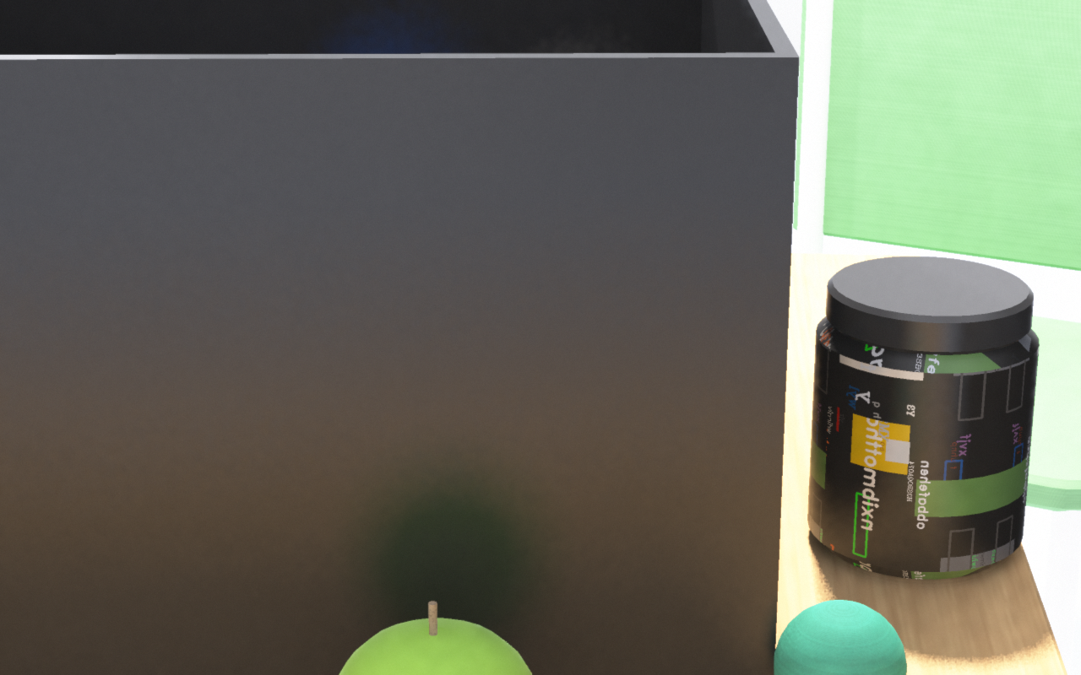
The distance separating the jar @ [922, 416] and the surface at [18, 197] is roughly 13 inches.
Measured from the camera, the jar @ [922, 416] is 29 inches away.
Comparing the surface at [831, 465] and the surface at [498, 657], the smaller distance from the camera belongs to the surface at [498, 657].
